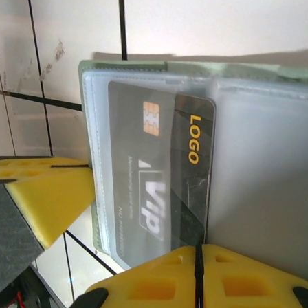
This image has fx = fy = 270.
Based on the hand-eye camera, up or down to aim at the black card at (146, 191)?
up
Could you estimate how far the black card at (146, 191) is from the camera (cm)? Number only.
10.9
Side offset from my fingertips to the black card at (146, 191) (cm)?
left 2.1
